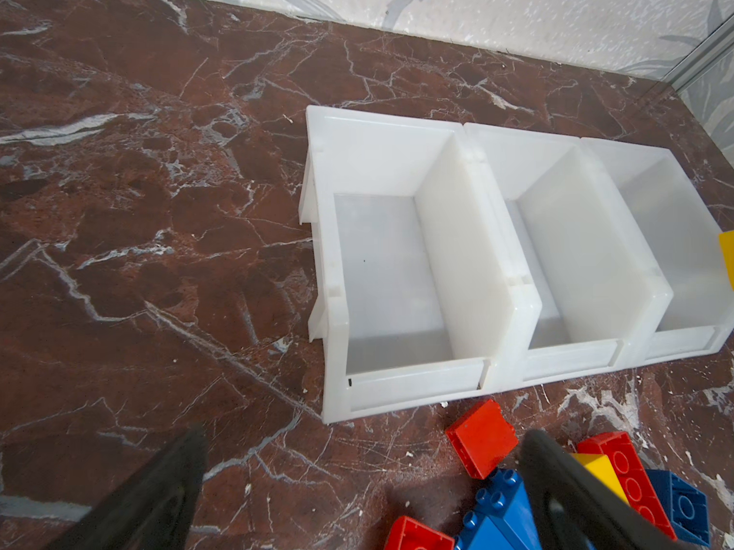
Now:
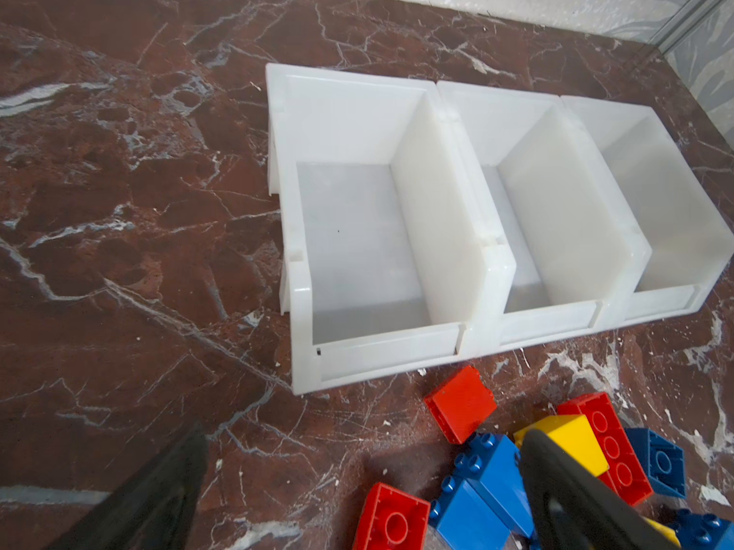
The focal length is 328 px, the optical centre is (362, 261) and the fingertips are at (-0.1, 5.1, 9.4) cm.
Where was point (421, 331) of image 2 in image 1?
[447, 365]
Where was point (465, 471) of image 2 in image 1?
[487, 508]
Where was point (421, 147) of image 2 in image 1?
[447, 184]
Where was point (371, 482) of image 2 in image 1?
[394, 514]
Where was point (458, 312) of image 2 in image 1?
[482, 347]
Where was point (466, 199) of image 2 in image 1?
[494, 239]
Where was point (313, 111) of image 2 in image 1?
[346, 148]
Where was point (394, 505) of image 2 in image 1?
[418, 540]
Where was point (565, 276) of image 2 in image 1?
[585, 313]
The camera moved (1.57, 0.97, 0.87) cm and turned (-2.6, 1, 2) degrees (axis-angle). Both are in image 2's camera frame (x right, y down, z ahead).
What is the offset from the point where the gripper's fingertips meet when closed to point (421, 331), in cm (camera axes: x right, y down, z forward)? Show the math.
Same point in image 1: (447, 365)
Lens distortion: small
Corrected for the turn = (447, 365) rotated by (2.6, -1, -2) degrees = (443, 346)
Parallax in x = 443 - 421 = 22 px
Pixels from centre = 443 - 362 = 81 px
Depth = (focal length * move right - pixels from centre * move ahead) / parallax = (328 * 1.57 - 81 * 0.87) / 22 = (514.96 - 70.47) / 22 = 444.49 / 22 = 20.2 cm
Right of the camera: about 3.7 cm
Down from the camera: about 4.0 cm
Offset = (right, down, depth) - fingertips = (3.7, 4.0, 20.2) - (-0.1, 5.1, 9.4) = (3.8, -1.1, 10.8) cm
If I closed now, would that point be between the fingertips? no
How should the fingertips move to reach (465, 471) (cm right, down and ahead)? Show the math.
Same point in image 1: (487, 508)
Lens distortion: small
Corrected for the turn = (487, 508) rotated by (2.6, -1, -2) degrees = (485, 480)
Parallax in x = 485 - 465 = 20 px
Pixels from centre = 485 - 362 = 123 px
Depth = (focal length * move right - pixels from centre * move ahead) / parallax = (328 * 1.57 - 123 * 0.87) / 20 = (514.96 - 107.01) / 20 = 407.95 / 20 = 20.4 cm
Right of the camera: about 6.4 cm
Down from the camera: about 12.3 cm
Offset = (right, down, depth) - fingertips = (6.4, 12.3, 20.4) - (-0.1, 5.1, 9.4) = (6.5, 7.2, 11.0) cm
If I closed now, would that point be between the fingertips? no
